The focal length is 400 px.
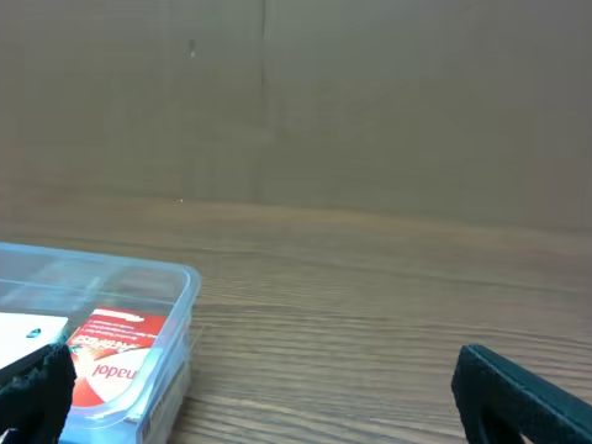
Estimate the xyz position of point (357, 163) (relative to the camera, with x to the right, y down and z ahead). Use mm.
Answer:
(88, -86, 598)

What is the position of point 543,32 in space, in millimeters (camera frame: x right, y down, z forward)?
(298, -230, 511)

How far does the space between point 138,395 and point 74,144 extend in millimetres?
546

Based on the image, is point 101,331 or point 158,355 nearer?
point 158,355

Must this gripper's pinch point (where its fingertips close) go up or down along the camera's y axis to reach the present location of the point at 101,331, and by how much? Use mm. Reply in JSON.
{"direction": "down", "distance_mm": 41}

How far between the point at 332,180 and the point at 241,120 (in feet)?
0.536

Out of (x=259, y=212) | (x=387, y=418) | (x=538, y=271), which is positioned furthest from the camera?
(x=259, y=212)

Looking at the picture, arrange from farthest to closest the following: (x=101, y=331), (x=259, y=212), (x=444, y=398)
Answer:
(x=259, y=212), (x=444, y=398), (x=101, y=331)

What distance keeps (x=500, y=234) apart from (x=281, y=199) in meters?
0.316

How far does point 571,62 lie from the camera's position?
1.716 ft

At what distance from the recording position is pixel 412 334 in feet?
1.277

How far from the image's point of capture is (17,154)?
63.0 cm

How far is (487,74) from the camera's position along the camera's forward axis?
21.08 inches

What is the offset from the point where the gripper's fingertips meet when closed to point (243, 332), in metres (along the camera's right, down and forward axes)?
(-0.041, 0.069, 0.280)

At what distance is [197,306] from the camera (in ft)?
1.322

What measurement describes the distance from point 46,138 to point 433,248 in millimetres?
616

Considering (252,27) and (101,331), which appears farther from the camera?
(252,27)

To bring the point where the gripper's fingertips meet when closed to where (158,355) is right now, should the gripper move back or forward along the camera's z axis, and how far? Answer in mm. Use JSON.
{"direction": "forward", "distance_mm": 127}

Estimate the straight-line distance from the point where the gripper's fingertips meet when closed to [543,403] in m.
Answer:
0.056

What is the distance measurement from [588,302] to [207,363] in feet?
1.329

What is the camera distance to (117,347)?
0.251m

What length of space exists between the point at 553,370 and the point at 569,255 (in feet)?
0.790

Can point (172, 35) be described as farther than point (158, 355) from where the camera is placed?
Yes

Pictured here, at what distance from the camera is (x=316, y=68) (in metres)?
0.545

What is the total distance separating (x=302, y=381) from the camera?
327mm

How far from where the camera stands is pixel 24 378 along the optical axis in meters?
0.073

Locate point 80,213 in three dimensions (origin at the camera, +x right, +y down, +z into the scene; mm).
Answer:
(-327, -12, 577)
